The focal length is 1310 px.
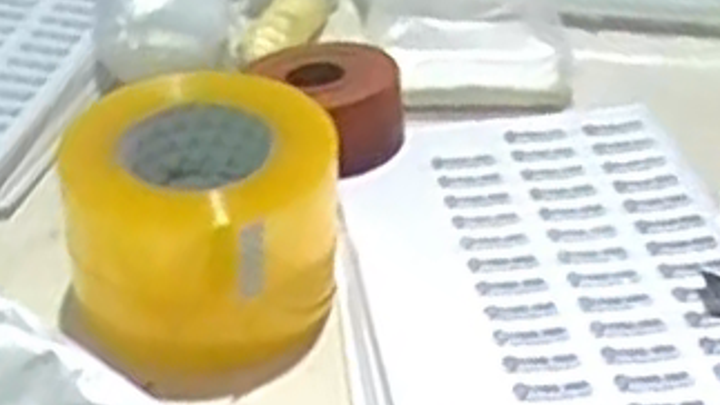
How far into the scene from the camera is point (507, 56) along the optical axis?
33.51 inches

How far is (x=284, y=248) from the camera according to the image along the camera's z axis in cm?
66.7

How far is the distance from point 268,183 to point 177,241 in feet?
0.20

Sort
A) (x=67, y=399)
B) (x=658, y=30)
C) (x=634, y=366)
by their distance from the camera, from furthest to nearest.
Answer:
(x=658, y=30)
(x=634, y=366)
(x=67, y=399)

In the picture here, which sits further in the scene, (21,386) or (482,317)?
(482,317)

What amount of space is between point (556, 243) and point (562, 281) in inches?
1.39

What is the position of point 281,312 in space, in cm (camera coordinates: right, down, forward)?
(-3.9, 5.6, 65.8)

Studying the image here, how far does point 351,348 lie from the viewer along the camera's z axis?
657 millimetres

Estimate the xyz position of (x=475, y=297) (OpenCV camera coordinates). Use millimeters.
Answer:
(60, 49, 685)

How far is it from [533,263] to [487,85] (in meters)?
0.18

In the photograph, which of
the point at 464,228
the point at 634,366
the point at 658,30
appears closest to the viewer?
the point at 634,366

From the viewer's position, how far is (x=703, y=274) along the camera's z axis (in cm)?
68.9

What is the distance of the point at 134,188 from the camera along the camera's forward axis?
0.64 metres

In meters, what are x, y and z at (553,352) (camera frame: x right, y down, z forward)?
(0.094, 0.073, 0.647)

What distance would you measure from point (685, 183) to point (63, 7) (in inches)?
17.74

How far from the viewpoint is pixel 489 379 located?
2.063ft

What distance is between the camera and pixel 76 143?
0.63 m

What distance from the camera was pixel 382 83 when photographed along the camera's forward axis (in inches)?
30.87

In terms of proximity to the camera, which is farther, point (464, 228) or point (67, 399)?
point (464, 228)

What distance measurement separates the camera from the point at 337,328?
0.68m

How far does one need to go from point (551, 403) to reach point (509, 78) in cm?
29.3

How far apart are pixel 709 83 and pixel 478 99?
207mm
